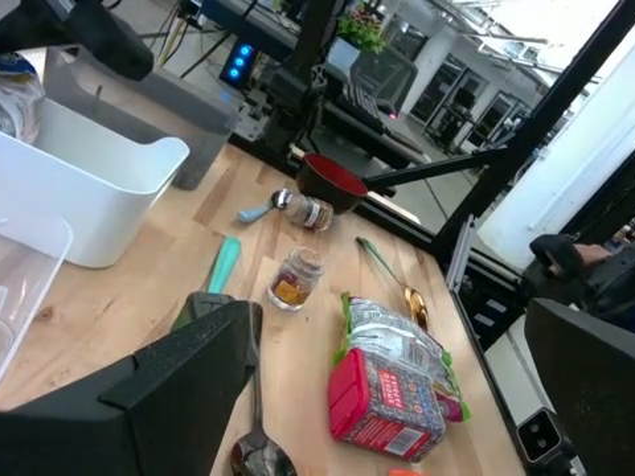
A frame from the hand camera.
In which direction and by how much should the end effector translate sideways to align with the small spice bottle at [291, 284] (cm)? Roughly is fine.
=> 7 cm to the left
how far till the fingertips are even with the ramen packet at [380, 332]
Use cm. Roughly is fine.
=> 26 cm
How far would the fingers have to move in a straight line to touch the red smoked-paprika tin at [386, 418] (cm)? Roughly is fine.
=> 24 cm
